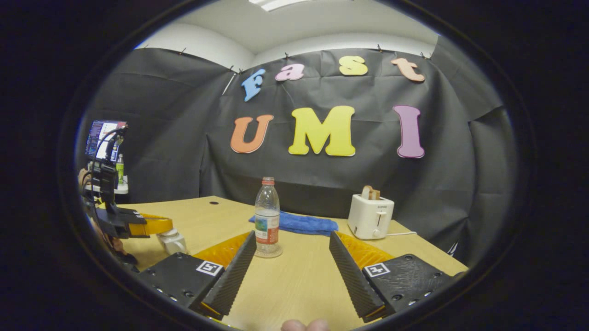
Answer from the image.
> For this image, determine the depth of the spot at pixel (290, 112).
85.5 cm
> What's the depth to the spot at pixel (344, 161)?
66.7 cm
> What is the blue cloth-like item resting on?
The blue cloth-like item is resting on the wooden table.
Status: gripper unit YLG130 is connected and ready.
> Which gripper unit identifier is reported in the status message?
YLG130
> If you measured from the camera, would the bottle at (267, 216) or the spot at pixel (320, 166) be closer?
the bottle at (267, 216)
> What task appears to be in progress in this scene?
A gripper with two open jaws appears to be approaching an item on the table, possibly to grasp it.
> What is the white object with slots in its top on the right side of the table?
The white object is a toaster.
